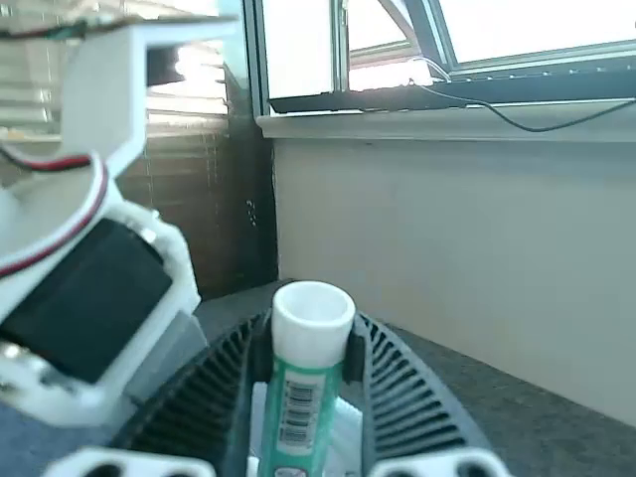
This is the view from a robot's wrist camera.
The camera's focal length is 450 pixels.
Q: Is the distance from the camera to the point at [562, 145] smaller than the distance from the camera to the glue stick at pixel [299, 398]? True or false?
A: false
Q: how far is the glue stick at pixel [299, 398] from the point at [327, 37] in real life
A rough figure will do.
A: They're about 79 centimeters apart.
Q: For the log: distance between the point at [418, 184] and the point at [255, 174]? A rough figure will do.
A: About 32 centimeters, straight-line.
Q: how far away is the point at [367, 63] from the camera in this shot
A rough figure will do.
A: I'd say 124 centimeters.
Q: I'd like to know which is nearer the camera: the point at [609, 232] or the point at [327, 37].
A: That's the point at [609, 232].
